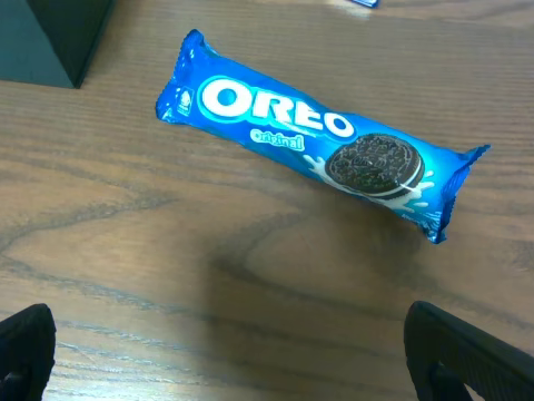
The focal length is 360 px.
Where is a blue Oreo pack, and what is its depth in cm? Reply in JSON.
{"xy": [220, 98], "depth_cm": 20.6}
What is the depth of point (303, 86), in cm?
25.6
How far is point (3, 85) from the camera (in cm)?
25.6
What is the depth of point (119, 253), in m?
0.208
